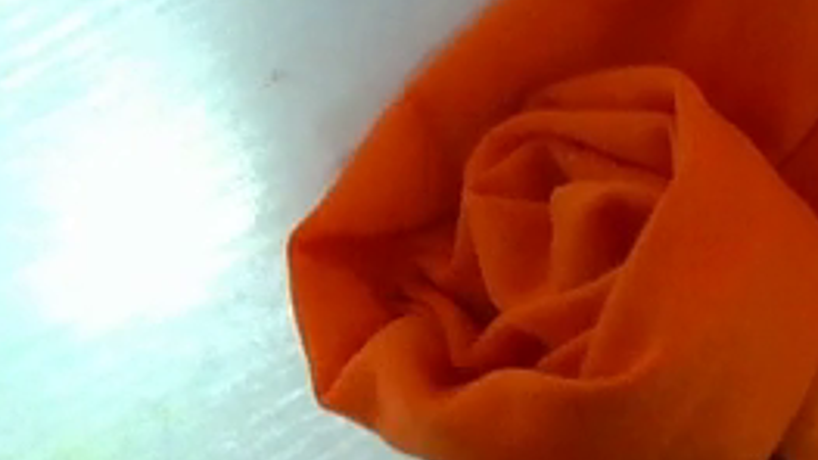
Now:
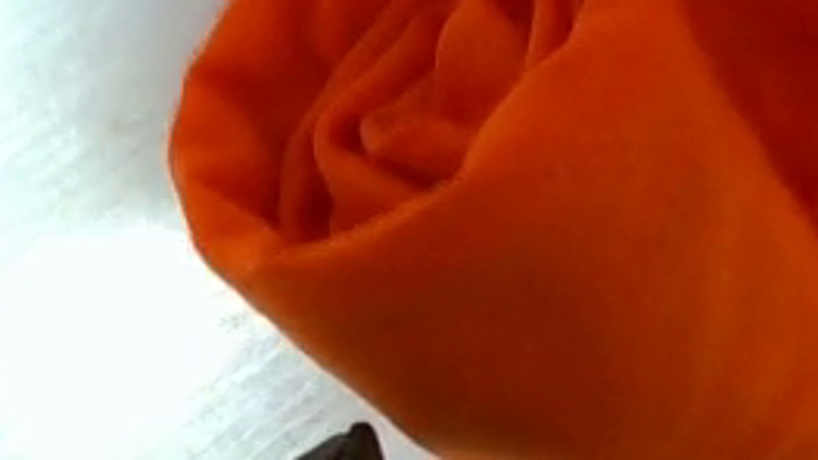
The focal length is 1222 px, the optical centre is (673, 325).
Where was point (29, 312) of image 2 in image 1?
[155, 274]
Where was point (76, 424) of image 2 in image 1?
[194, 398]
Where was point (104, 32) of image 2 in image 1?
out of view
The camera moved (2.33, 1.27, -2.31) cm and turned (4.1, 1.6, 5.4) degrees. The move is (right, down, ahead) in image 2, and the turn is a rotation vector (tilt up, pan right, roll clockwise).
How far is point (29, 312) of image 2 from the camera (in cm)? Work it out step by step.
In image 1: (155, 274)
Lens distortion: small
Without the rotation = (155, 274) rotated by (-4.1, -1.6, -5.4) degrees = (115, 413)
Disparity in y = 413 − 312 = 101 px
Pixels from centre = 413 − 325 = 88 px
Depth = (focal length × move down − pixels from centre × move ahead) ÷ disparity = (1222 × 1.27 − 88 × (-2.31)) ÷ 101 = (1551.94 − (-203.28)) ÷ 101 = 1755.22 ÷ 101 = 17.4 cm
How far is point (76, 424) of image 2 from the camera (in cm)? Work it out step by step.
In image 1: (194, 398)
Lens distortion: small
Without the rotation = (194, 398) rotated by (-4.1, -1.6, -5.4) degrees = (163, 535)
Disparity in y = 535 − 424 = 111 px
Pixels from centre = 535 − 325 = 210 px
Depth = (focal length × move down − pixels from centre × move ahead) ÷ disparity = (1222 × 1.27 − 210 × (-2.31)) ÷ 111 = (1551.94 − (-485.1)) ÷ 111 = 2037.04 ÷ 111 = 18.4 cm
